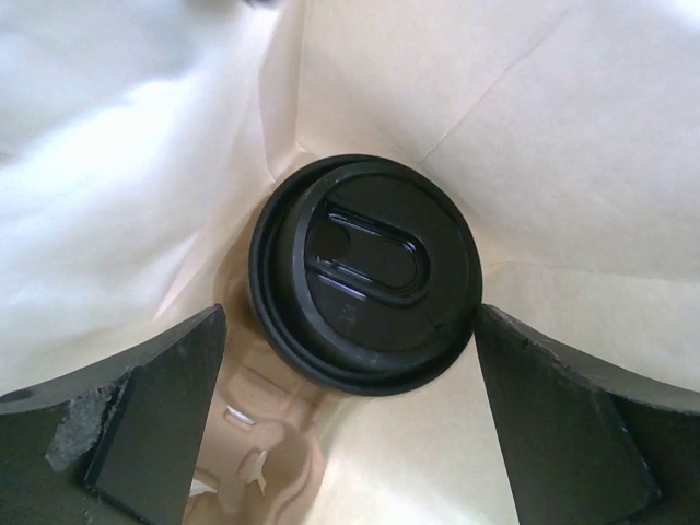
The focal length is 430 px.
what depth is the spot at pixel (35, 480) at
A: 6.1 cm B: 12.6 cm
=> A
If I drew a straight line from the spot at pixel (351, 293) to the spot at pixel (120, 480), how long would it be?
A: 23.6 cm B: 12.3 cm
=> B
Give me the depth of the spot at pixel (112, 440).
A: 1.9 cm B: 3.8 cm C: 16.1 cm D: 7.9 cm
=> D
